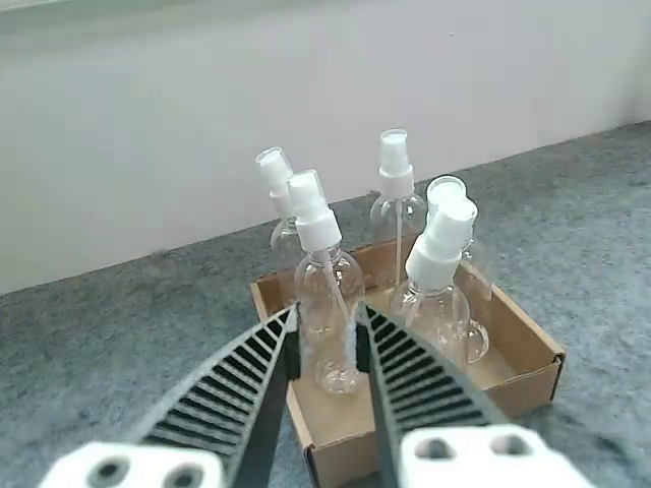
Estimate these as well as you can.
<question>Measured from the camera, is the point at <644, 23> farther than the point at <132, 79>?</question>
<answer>Yep</answer>
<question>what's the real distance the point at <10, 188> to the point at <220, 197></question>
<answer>Around 0.181 m.</answer>
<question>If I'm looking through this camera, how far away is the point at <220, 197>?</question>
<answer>0.469 m or so.</answer>
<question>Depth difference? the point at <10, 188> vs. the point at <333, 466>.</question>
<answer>By about 0.158 m.</answer>
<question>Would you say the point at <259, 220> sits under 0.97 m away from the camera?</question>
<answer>Yep</answer>
